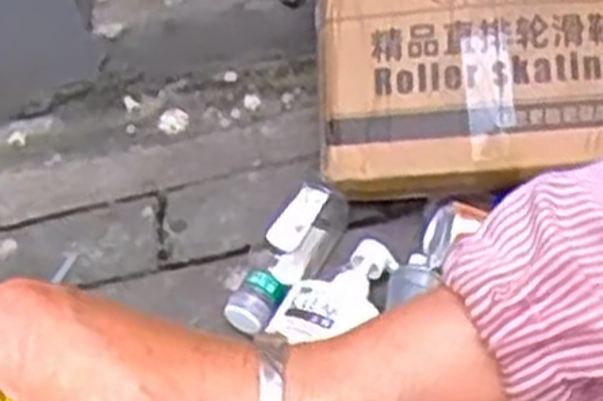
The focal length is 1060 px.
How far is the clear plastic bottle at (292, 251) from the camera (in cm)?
102.7
